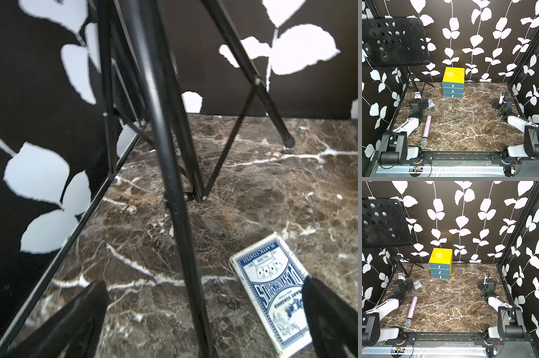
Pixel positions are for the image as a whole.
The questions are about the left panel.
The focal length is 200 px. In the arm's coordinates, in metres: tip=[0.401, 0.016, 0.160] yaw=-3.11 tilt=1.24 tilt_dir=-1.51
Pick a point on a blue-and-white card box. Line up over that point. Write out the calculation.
Blue-and-white card box: pixel (270, 288)
Where the gripper would land: (211, 326)
Error right in the image ≈ 0.059 m
Error up in the image ≈ 0.031 m
Image right, in the arm's axes = (cos(yaw), sin(yaw)) = (cos(-3.11), sin(-3.11)) = (-1.000, -0.032)
Image up, in the arm's axes = (-sin(yaw), cos(yaw)) = (0.032, -1.000)
Move = error right × image right + error up × image up = 0.059 × (-1.000, -0.032) + 0.031 × (0.032, -1.000) = (-0.058, -0.033) m
Target = tip + move = (0.401, 0.016) + (-0.058, -0.033) = (0.343, -0.017) m
Distance to move = √((-0.058)² + (-0.033)²) = 0.067 m
Lined up before the move (within 0.02 m)? 0.067 ≥ 0.02, so no
